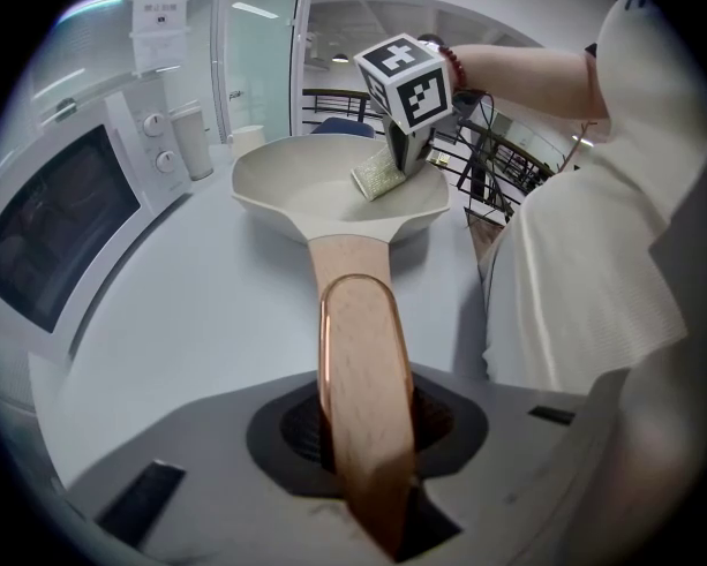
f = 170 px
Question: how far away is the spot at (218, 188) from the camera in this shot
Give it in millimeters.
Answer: 309

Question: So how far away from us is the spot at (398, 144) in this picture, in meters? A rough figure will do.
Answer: 0.23

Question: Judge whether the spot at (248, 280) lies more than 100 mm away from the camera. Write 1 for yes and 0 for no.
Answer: 1

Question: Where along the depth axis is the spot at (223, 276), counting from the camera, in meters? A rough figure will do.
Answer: 0.20

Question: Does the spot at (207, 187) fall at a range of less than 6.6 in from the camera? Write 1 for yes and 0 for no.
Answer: 0

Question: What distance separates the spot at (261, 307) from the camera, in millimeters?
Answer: 182

